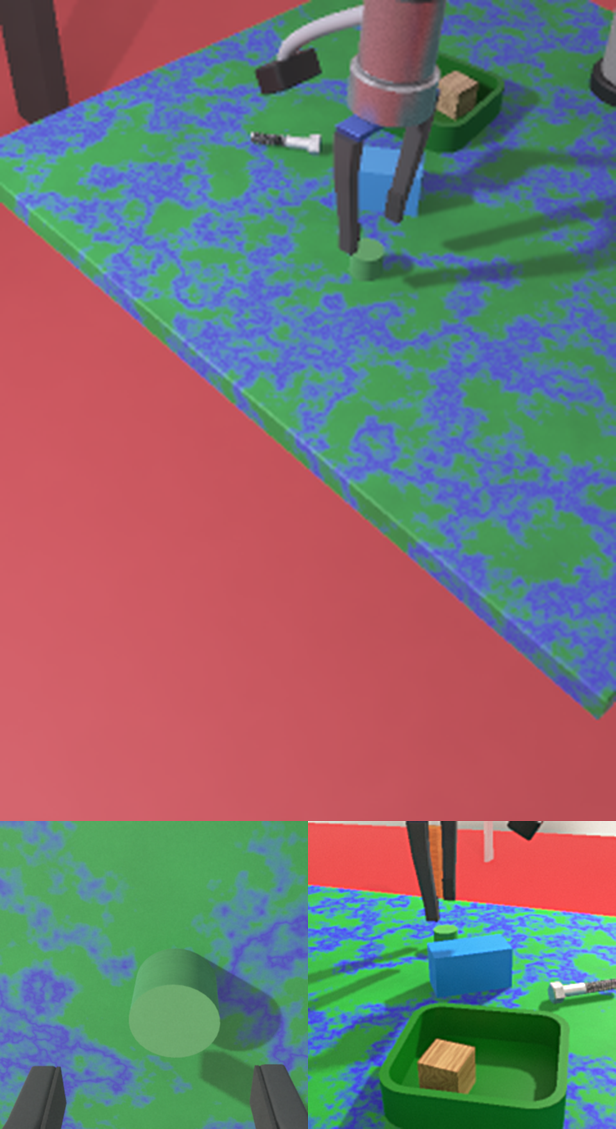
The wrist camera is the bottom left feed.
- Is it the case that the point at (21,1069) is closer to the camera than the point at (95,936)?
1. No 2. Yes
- 1
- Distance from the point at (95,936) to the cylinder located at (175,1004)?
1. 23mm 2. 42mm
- 2
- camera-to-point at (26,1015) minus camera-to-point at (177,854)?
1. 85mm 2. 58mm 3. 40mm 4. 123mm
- 3
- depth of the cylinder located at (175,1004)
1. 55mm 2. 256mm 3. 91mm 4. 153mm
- 4
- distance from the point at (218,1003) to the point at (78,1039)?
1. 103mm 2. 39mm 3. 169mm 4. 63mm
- 4
